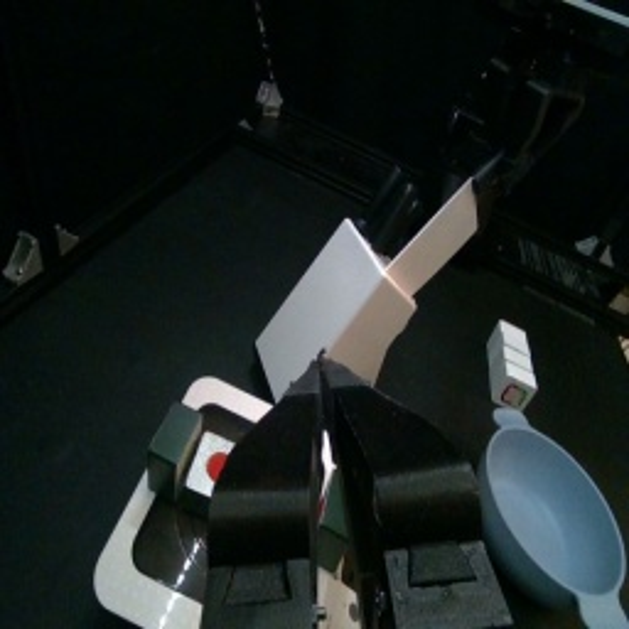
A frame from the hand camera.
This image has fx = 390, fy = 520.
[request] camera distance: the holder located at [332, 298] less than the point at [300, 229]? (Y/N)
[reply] Y
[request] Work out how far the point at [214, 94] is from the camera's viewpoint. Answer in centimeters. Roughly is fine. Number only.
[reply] 62
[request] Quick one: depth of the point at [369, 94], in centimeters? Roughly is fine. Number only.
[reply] 76
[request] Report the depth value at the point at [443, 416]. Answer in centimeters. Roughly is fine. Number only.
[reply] 41
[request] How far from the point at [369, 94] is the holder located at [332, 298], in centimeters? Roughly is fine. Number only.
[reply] 54
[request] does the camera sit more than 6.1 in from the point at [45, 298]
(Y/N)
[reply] Y
